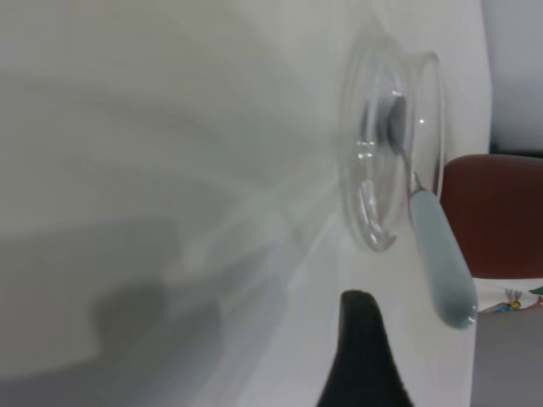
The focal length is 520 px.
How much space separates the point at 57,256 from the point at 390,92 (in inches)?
7.72

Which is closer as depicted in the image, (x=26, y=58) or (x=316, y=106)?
(x=26, y=58)

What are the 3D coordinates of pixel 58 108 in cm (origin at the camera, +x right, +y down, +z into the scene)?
(-3.3, -1.5, 7.9)

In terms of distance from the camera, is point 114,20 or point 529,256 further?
point 529,256

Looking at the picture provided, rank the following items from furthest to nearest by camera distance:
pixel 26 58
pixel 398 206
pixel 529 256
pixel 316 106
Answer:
pixel 529 256 > pixel 398 206 > pixel 316 106 > pixel 26 58

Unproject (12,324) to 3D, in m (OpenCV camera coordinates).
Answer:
(-0.038, 0.016, 0.075)

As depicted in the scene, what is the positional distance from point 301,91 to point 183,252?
6.8cm

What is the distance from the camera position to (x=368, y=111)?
215 mm

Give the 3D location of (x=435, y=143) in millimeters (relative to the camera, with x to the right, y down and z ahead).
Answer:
(112, -47, 370)

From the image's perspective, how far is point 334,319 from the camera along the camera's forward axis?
196mm

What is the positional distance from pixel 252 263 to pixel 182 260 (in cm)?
3.0

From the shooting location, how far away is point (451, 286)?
0.130 m

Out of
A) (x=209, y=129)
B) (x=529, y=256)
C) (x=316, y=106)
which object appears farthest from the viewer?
(x=529, y=256)

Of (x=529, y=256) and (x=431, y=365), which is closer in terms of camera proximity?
(x=529, y=256)

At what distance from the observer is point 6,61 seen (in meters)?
0.071

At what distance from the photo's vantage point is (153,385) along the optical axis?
10.5cm

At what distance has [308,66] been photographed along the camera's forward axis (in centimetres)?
15.7

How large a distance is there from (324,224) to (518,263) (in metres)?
0.235

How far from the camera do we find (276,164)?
0.470 feet

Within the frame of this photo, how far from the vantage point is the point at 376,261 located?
9.65 inches

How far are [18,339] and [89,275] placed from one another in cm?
1.5

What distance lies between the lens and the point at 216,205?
0.119 meters
